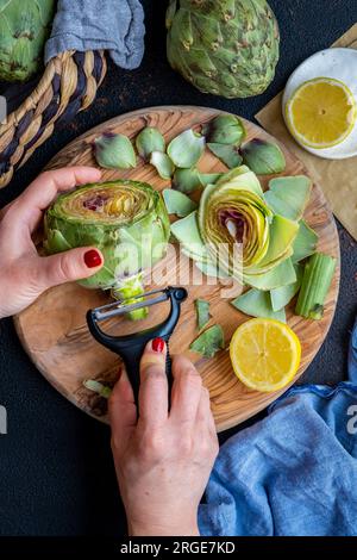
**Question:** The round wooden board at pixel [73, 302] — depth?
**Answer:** 0.974 metres.

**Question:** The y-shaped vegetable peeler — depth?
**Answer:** 0.923 metres.

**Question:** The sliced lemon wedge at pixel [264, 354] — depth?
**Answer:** 0.952 metres.

